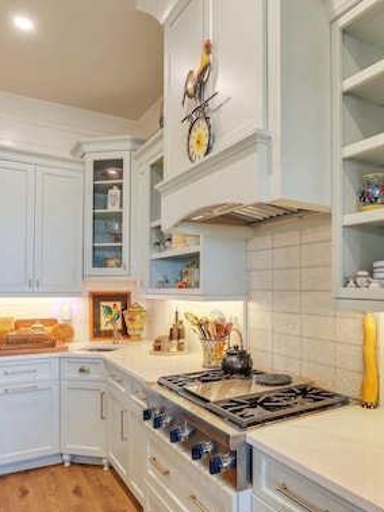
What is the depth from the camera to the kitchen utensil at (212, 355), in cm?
237.3
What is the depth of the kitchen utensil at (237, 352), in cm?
207.8
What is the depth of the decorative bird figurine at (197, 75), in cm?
179.2
